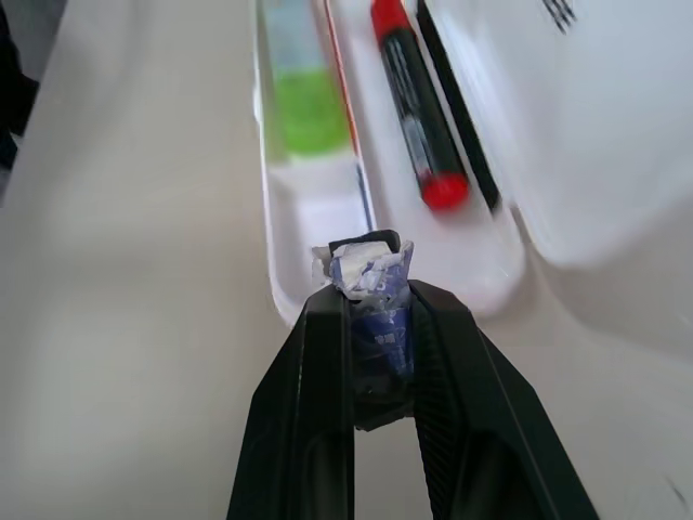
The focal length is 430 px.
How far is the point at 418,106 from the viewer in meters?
0.17

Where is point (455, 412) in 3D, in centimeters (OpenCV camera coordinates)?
(1.7, 2.2, 6.1)

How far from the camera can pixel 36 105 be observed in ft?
0.70

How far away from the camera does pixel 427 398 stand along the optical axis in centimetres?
7.3

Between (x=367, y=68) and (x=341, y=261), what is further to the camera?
(x=367, y=68)

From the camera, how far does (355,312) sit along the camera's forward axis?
0.08 metres

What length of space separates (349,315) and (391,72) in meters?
0.14

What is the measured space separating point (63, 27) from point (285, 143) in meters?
0.17

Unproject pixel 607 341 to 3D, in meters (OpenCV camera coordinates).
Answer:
(0.085, 0.026, 0.132)

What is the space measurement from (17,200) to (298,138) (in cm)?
12.8

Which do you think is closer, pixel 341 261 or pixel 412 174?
pixel 341 261

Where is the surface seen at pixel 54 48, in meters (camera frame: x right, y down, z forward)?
(-0.158, -0.117, 0.233)

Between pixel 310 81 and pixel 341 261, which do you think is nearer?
pixel 341 261

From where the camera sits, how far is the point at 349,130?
0.18 meters

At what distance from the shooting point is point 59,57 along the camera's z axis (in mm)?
230

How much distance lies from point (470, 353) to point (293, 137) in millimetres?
134

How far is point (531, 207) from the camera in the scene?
15.5 centimetres

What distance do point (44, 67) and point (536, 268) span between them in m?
0.25

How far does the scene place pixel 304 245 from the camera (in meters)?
0.16

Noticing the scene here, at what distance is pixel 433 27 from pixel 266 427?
0.20 m

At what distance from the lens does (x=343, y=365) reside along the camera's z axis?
0.217ft
